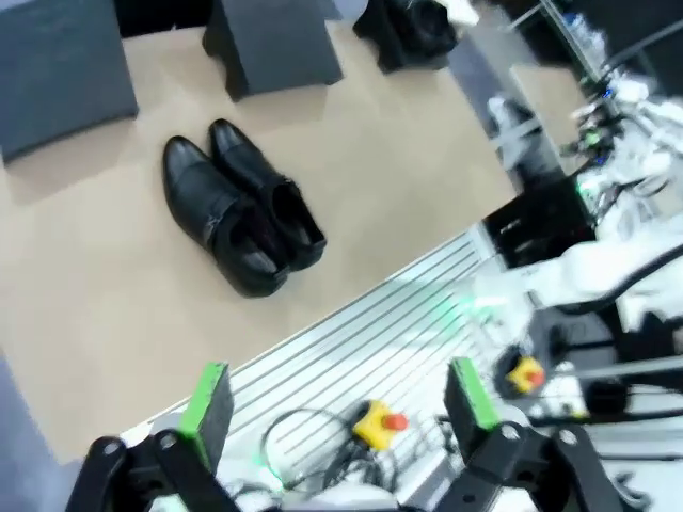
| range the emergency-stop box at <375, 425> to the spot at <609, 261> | 58 centimetres |
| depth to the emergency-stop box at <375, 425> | 69 centimetres |
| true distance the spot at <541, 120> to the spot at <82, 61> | 179 centimetres |
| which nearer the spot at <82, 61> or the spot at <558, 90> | the spot at <82, 61> |
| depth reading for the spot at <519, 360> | 99 centimetres |
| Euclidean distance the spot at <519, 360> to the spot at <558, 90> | 172 centimetres |
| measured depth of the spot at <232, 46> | 56 centimetres |
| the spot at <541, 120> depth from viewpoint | 157 centimetres |
